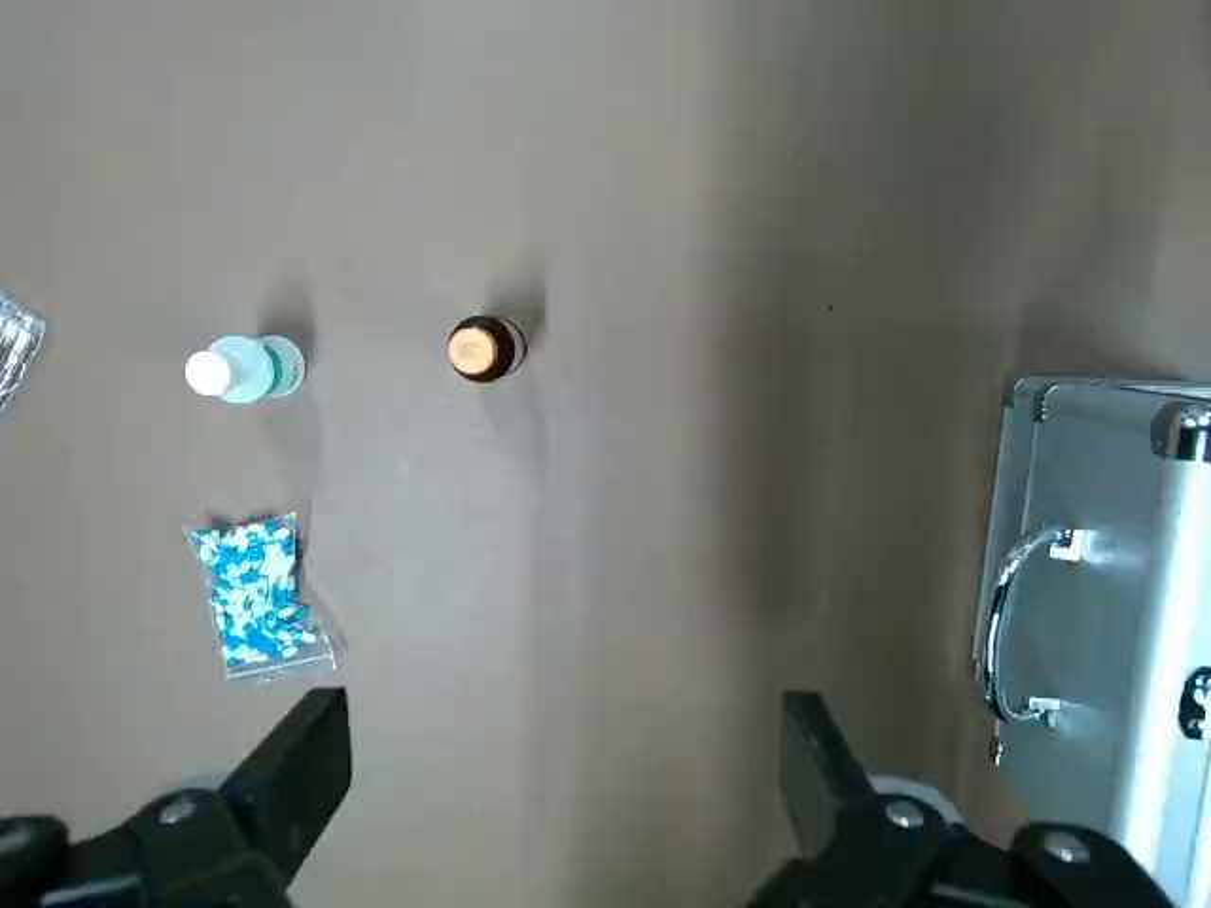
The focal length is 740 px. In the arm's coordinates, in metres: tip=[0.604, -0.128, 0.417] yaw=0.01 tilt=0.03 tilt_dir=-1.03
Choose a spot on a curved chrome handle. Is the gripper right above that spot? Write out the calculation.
Curved chrome handle: at (1062, 540)
Where the gripper would land: (599, 449)
Offset right in the picture ≈ 0.247 m
Offset up in the picture ≈ -0.023 m
Picture right, in the arm's axes = (cos(yaw), sin(yaw)) = (cos(0.01), sin(0.01)) = (1.000, 0.010)
Picture up, in the arm's axes = (-sin(yaw), cos(yaw)) = (-0.010, 1.000)
Move = offset right * picture right + offset up * picture up = 0.247 * (1.000, 0.010) + (-0.023) * (-0.010, 1.000) = (0.247, -0.021) m
New position = tip + move = (0.604, -0.128) + (0.247, -0.021) = (0.851, -0.149) m
Length of the move = sqrt(0.247^2 + (-0.021)^2) = 0.248 m
Lined up (within 0.02 m)? 0.248 >= 0.02, so no
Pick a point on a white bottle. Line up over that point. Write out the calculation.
White bottle: at (237, 369)
Where the gripper would land: (599, 449)
Offset right in the picture ≈ -0.234 m
Offset up in the picture ≈ 0.064 m
Picture right, in the arm's axes = (cos(yaw), sin(yaw)) = (cos(0.01), sin(0.01)) = (1.000, 0.010)
Picture up, in the arm's axes = (-sin(yaw), cos(yaw)) = (-0.010, 1.000)
Move = offset right * picture right + offset up * picture up = -0.234 * (1.000, 0.010) + 0.064 * (-0.010, 1.000) = (-0.235, 0.062) m
New position = tip + move = (0.604, -0.128) + (-0.235, 0.062) = (0.369, -0.066) m
Length of the move = sqrt((-0.235)^2 + 0.062^2) = 0.243 m
Already lined up (within 0.02 m)? 0.243 >= 0.02, so no
